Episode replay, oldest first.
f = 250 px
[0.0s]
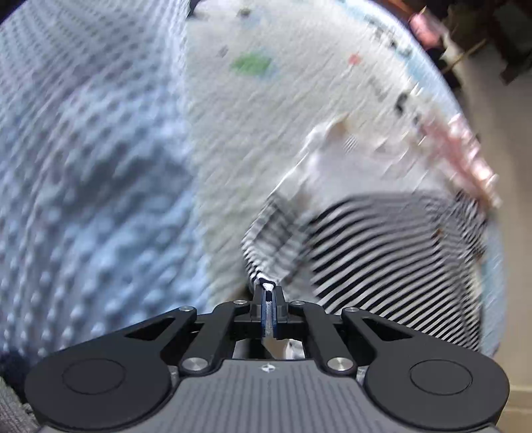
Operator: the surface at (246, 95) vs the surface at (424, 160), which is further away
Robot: It's the surface at (424, 160).
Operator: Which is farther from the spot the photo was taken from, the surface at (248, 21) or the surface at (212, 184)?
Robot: That would be the surface at (248, 21).
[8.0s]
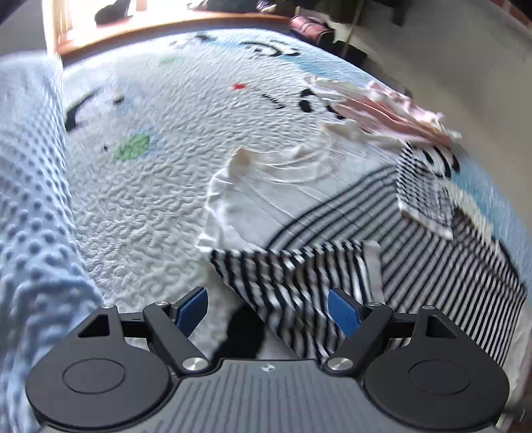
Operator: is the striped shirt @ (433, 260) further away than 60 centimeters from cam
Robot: No
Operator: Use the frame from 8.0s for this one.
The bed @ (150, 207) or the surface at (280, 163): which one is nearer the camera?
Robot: The nearer one is the bed @ (150, 207).
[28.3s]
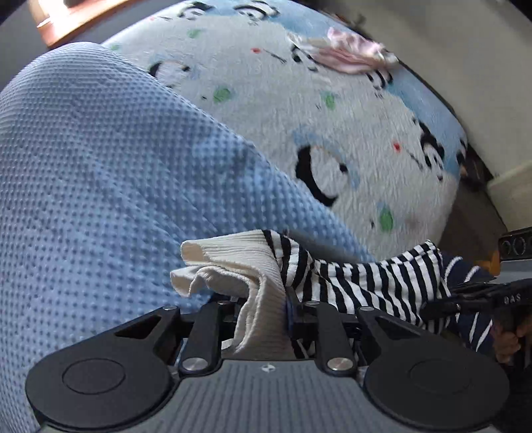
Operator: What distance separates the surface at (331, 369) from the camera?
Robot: Somewhere near 5.8 centimeters.
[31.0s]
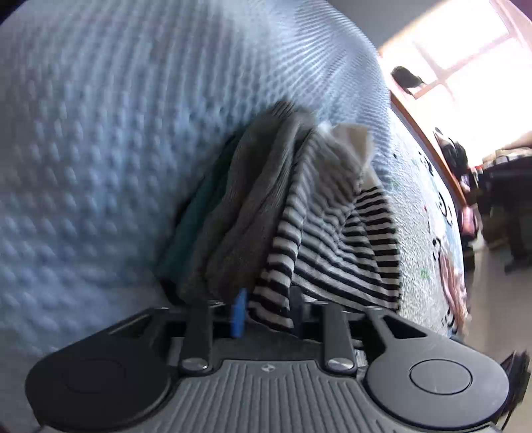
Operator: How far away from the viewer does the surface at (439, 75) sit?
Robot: Estimated at 174.3 centimeters.
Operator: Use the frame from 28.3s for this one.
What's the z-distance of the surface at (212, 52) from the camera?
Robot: About 64.1 centimeters from the camera.
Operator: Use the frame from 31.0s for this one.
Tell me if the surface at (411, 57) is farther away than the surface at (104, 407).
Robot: Yes
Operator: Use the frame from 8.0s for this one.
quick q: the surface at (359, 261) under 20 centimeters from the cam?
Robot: No
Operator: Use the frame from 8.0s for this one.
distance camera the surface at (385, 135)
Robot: Somewhere near 43.9 centimeters.
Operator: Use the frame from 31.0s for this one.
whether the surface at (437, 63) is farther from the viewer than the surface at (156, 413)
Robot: Yes
